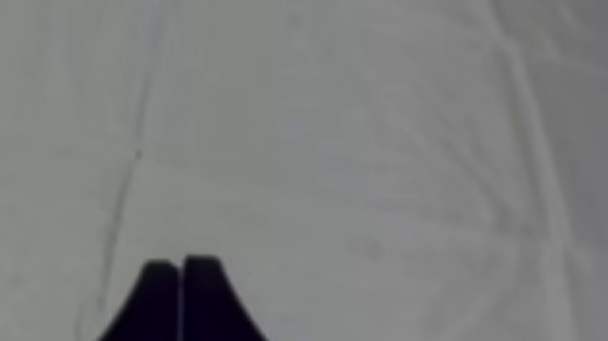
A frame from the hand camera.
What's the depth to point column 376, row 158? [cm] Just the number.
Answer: 38.5
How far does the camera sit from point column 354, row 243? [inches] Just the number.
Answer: 13.7
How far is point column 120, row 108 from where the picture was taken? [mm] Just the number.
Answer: 353
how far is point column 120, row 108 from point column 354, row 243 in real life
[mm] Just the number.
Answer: 129
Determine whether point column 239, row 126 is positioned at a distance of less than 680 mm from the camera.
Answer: Yes.
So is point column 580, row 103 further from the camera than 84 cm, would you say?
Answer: No.
